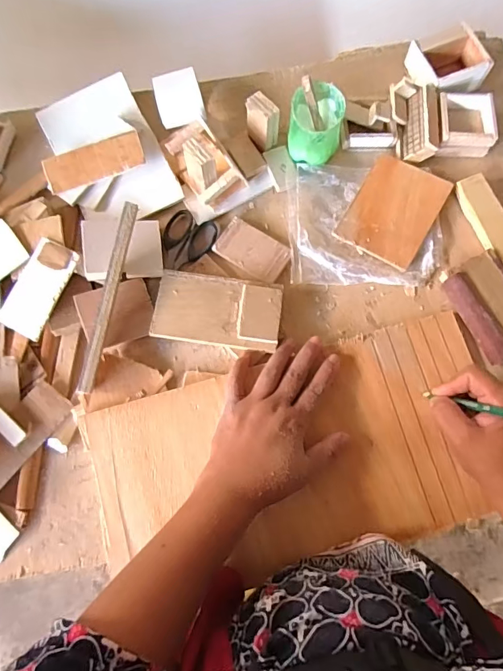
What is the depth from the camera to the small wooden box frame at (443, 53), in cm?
50.6
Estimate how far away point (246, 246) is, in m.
0.466
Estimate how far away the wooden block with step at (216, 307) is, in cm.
44.0
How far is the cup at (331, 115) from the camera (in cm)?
46.5
